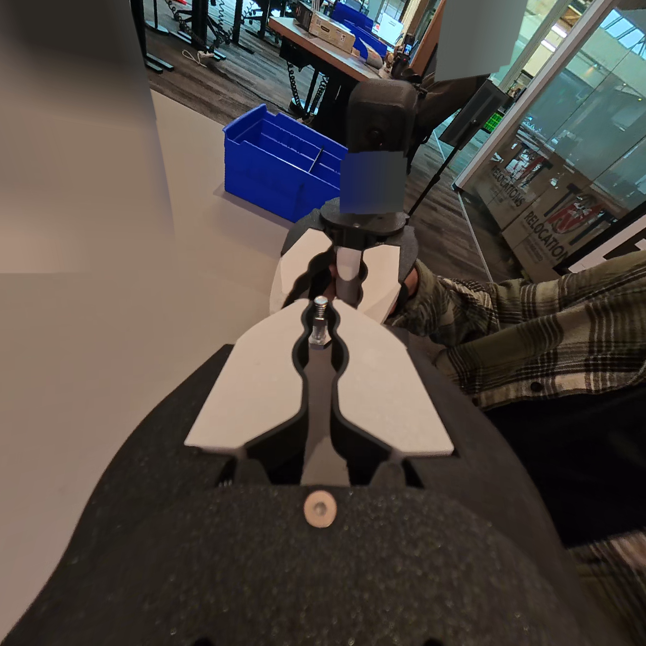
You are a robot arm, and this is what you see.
which nearer the silver bolt at column 319, row 326 vs the blue divided bin at column 279, row 175: silver bolt
the grey table at column 105, row 349 observed depth (centimetres): 27.0
the spot at pixel column 577, row 217 camera depth (centimetres): 235.3
the blue divided bin at column 279, row 175 to the silver bolt at column 319, row 326 dist (centimetres): 41.0
measured depth of the spot at pixel column 606, row 584 (centimetres): 21.9
the spot at pixel column 414, row 410 camera range (centimetres): 7.3
farther of the spot at pixel column 164, row 73 and the spot at pixel column 402, row 102: spot at pixel column 164, row 73
sensor-to-spot at pixel column 477, row 171 distance (centimetres): 371.3
